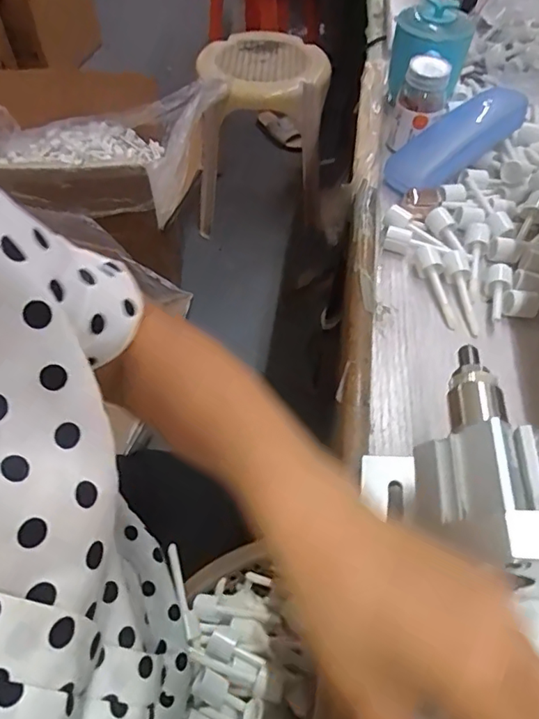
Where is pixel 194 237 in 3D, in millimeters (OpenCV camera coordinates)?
(-220, -357, 1534)

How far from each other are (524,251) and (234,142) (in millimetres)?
1621

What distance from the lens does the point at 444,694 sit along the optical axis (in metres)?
0.162

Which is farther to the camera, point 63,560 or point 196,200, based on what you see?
point 196,200

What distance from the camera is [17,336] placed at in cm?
20.4

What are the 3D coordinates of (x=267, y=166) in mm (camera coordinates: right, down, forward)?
(-6, -665, 1797)

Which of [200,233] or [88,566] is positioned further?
[200,233]

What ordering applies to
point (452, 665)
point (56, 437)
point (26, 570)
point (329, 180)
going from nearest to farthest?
1. point (452, 665)
2. point (26, 570)
3. point (56, 437)
4. point (329, 180)

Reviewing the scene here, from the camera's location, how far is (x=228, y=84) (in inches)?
47.50

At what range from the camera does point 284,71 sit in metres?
1.319

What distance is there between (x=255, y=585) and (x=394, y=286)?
0.290 m

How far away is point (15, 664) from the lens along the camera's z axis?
186mm

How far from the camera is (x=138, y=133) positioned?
125.5 centimetres

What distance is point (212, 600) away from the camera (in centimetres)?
45.1

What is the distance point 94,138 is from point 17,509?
1153mm

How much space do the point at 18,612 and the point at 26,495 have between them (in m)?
0.041

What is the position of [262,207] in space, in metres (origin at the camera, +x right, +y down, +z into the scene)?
(-0.022, -0.497, 1.713)

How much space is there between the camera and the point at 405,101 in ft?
1.717

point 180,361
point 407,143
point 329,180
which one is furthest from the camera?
point 329,180

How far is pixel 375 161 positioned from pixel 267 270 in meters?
1.080

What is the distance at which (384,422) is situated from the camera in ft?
1.177

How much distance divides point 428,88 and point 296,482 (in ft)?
1.421

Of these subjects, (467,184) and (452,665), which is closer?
(452,665)
